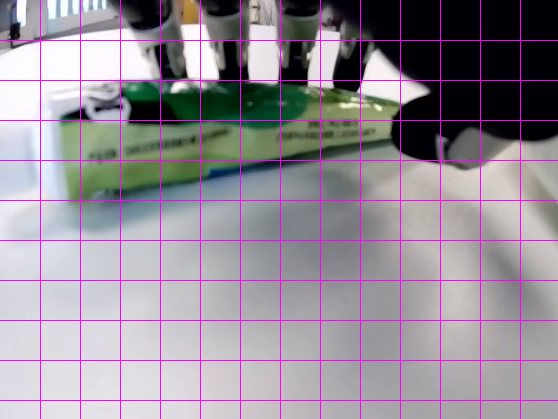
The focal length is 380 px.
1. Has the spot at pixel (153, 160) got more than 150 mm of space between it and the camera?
no
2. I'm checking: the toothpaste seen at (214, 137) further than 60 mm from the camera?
yes
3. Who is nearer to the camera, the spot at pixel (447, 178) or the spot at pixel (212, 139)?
spot at pixel (212, 139)
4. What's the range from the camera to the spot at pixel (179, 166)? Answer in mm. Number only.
111
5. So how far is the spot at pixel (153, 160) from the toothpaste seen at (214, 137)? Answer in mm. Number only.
20
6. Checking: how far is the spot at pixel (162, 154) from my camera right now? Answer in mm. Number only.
105
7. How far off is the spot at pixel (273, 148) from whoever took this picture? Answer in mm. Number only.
126
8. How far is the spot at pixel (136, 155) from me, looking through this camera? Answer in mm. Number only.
100
